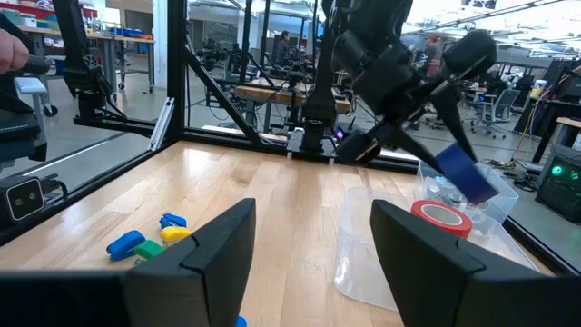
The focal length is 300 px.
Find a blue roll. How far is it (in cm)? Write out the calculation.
Pixel: (463, 173)
Opposite edges: (443, 150), (484, 200)
Span in the image = sqrt((484 - 443)**2 + (200 - 150)**2) = 65 px
Real span ~ 6.0 cm
Depth = focal length * real span / span in the image = 300 * 6.0 / 65 = 27.7 cm
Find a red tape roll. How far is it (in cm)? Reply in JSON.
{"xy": [437, 213], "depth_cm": 33.6}
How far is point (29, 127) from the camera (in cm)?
133.7
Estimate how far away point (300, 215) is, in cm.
49.0
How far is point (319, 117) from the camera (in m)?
0.720
